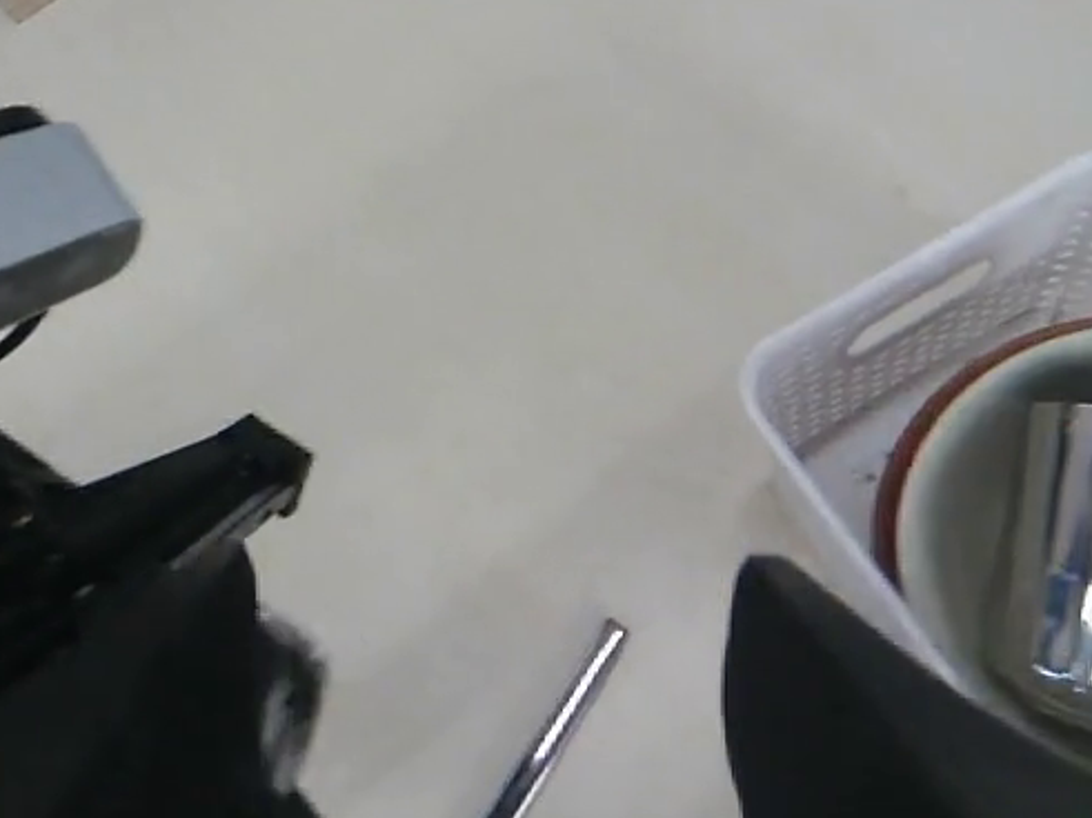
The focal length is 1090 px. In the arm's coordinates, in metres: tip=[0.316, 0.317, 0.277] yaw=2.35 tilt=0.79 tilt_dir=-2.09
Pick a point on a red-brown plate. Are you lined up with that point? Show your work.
Red-brown plate: at (895, 487)
Where the gripper would land if lowered straight down: (667, 762)
Error right in the image: about 0.080 m
Error up in the image: about 0.081 m
Image right, in the arm's axes = (cos(yaw), sin(yaw)) = (cos(2.35), sin(2.35)) = (-0.703, 0.711)
Image up, in the arm's axes = (-sin(yaw), cos(yaw)) = (-0.711, -0.703)
Move = error right * image right + error up * image up = 0.080 * (-0.703, 0.711) + 0.081 * (-0.711, -0.703) = (-0.114, 0.000) m
Target = tip + move = (0.316, 0.317) + (-0.114, 0.000) = (0.202, 0.317) m
Length of the move = sqrt((-0.114)^2 + 0.000^2) = 0.114 m
Lined up (within 0.02 m)? 0.114 >= 0.02, so no
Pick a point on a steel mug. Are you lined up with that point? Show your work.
Steel mug: at (1090, 554)
Where the gripper would land if lowered straight down: (667, 762)
Error right in the image: about 0.118 m
Error up in the image: about 0.048 m
Image right, in the arm's axes = (cos(yaw), sin(yaw)) = (cos(2.35), sin(2.35)) = (-0.703, 0.711)
Image up, in the arm's axes = (-sin(yaw), cos(yaw)) = (-0.711, -0.703)
Move = error right * image right + error up * image up = 0.118 * (-0.703, 0.711) + 0.048 * (-0.711, -0.703) = (-0.117, 0.050) m
Target = tip + move = (0.316, 0.317) + (-0.117, 0.050) = (0.199, 0.367) m
Length of the move = sqrt((-0.117)^2 + 0.050^2) = 0.127 m
Lined up (within 0.02 m)? 0.127 >= 0.02, so no
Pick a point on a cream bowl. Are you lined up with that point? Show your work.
Cream bowl: at (968, 507)
Where the gripper would land if lowered straight down: (667, 762)
Error right in the image: about 0.096 m
Error up in the image: about 0.068 m
Image right, in the arm's axes = (cos(yaw), sin(yaw)) = (cos(2.35), sin(2.35)) = (-0.703, 0.711)
Image up, in the arm's axes = (-sin(yaw), cos(yaw)) = (-0.711, -0.703)
Move = error right * image right + error up * image up = 0.096 * (-0.703, 0.711) + 0.068 * (-0.711, -0.703) = (-0.116, 0.020) m
Target = tip + move = (0.316, 0.317) + (-0.116, 0.020) = (0.200, 0.337) m
Length of the move = sqrt((-0.116)^2 + 0.020^2) = 0.118 m
Lined up (within 0.02 m)? 0.118 >= 0.02, so no
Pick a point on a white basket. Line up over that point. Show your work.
White basket: at (912, 330)
Where the gripper would land if lowered straight down: (667, 762)
Error right in the image: about 0.093 m
Error up in the image: about 0.134 m
Image right, in the arm's axes = (cos(yaw), sin(yaw)) = (cos(2.35), sin(2.35)) = (-0.703, 0.711)
Image up, in the arm's axes = (-sin(yaw), cos(yaw)) = (-0.711, -0.703)
Move = error right * image right + error up * image up = 0.093 * (-0.703, 0.711) + 0.134 * (-0.711, -0.703) = (-0.161, -0.028) m
Target = tip + move = (0.316, 0.317) + (-0.161, -0.028) = (0.155, 0.289) m
Length of the move = sqrt((-0.161)^2 + (-0.028)^2) = 0.163 m
Lined up before moving (within 0.02 m)? 0.163 >= 0.02, so no
